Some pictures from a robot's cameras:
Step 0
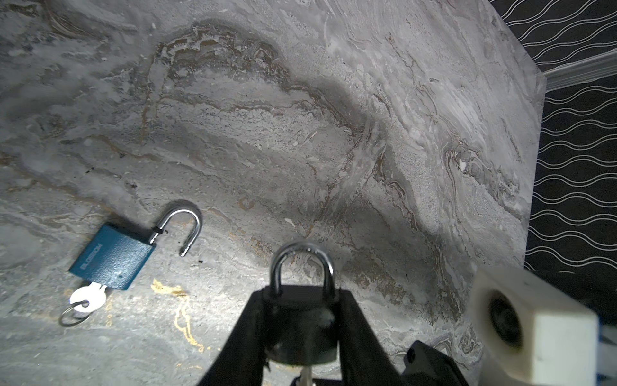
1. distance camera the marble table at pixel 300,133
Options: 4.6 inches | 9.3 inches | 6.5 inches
9.3 inches
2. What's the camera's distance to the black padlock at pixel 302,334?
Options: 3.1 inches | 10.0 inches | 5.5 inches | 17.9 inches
3.1 inches
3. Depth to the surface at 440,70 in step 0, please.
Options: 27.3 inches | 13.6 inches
13.6 inches
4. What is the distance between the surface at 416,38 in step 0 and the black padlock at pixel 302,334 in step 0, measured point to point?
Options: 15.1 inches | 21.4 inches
15.1 inches
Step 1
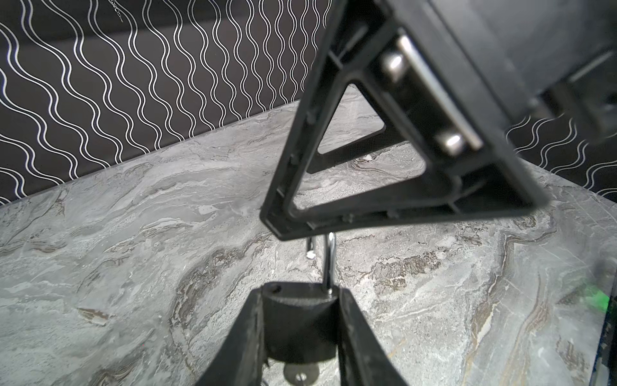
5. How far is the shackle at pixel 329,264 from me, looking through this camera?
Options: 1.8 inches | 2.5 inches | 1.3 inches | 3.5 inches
3.5 inches
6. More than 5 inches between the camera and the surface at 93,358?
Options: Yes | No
Yes
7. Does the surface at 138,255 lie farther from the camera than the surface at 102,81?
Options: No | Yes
No
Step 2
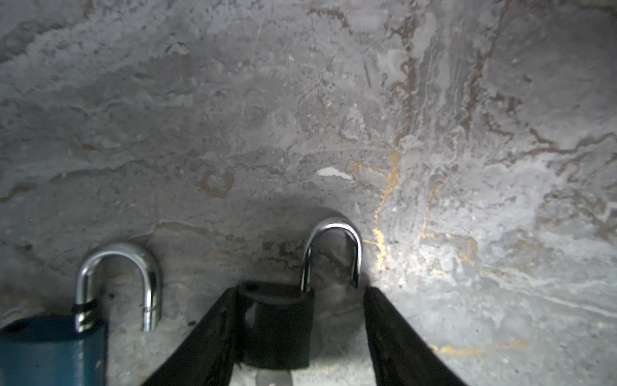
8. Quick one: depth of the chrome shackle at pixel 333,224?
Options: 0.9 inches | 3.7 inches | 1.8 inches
3.7 inches
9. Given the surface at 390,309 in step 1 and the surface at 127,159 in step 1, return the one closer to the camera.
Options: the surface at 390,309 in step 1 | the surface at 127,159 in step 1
the surface at 390,309 in step 1
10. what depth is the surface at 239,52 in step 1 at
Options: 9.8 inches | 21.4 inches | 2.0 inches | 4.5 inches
21.4 inches
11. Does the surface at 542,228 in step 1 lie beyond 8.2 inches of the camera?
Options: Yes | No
Yes
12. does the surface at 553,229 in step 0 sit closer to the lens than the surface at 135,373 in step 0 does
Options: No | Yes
No
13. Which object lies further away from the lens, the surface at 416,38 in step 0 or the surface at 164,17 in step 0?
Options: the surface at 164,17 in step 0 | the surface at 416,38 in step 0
the surface at 416,38 in step 0
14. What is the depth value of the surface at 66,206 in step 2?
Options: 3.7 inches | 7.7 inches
3.7 inches
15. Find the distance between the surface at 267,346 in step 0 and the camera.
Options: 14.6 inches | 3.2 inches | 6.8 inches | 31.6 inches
3.2 inches
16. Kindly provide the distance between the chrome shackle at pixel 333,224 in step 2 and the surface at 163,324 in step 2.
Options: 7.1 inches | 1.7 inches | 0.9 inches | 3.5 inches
3.5 inches
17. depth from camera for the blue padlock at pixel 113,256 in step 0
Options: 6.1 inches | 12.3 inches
6.1 inches
